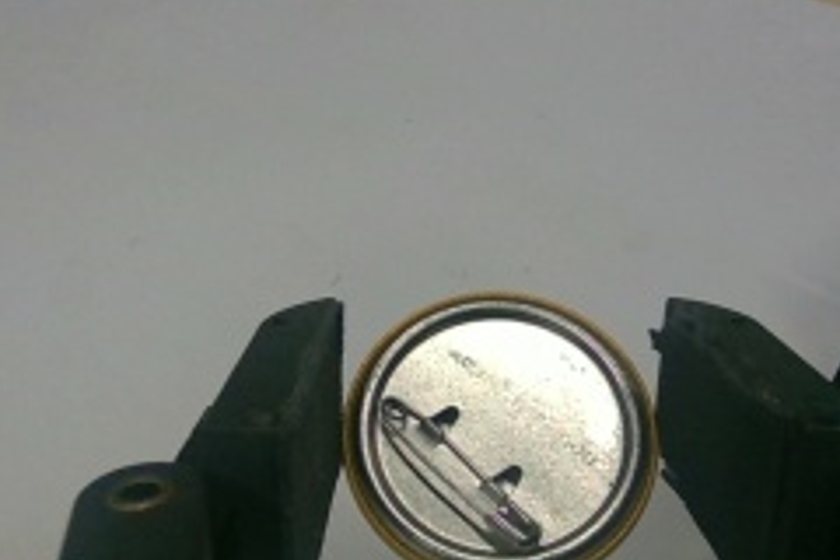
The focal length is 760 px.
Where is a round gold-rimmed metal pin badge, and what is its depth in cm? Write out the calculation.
Location: (498, 439)
Edges: (351, 442), (649, 442)
Size in the image = 649 - 351 = 298 px
True size ≈ 3.5 cm
Distance from the camera = focal length × true size / size in the image = 760 × 3.5 / 298 = 8.9 cm
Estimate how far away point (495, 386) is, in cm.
9.1
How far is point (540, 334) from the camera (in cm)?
9.3
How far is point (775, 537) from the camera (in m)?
0.072
